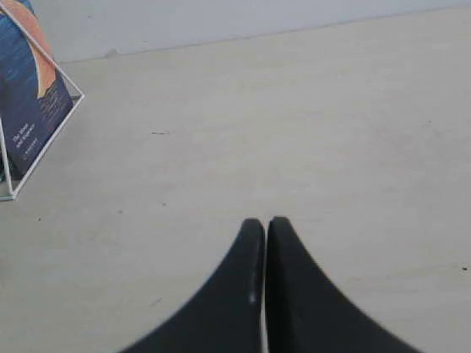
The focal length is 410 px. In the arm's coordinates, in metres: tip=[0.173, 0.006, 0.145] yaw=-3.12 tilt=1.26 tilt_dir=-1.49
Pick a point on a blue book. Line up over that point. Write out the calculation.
Blue book: pixel (36, 103)
Where the gripper would land: below the picture
Gap right in the picture ≈ -0.273 m
Gap up in the picture ≈ 0.309 m
Picture right, in the arm's axes = (cos(yaw), sin(yaw)) = (cos(-3.12), sin(-3.12)) = (-1.000, -0.022)
Picture up, in the arm's axes = (-sin(yaw), cos(yaw)) = (0.022, -1.000)
Move = gap right × picture right + gap up × picture up = -0.273 × (-1.000, -0.022) + 0.309 × (0.022, -1.000) = (0.280, -0.303) m
New position = tip + move = (0.173, 0.006) + (0.280, -0.303) = (0.453, -0.297) m
Distance to move = √(0.280² + (-0.303)²) = 0.413 m
Already lined up (within 0.02 m)? 0.413 ≥ 0.02, so no
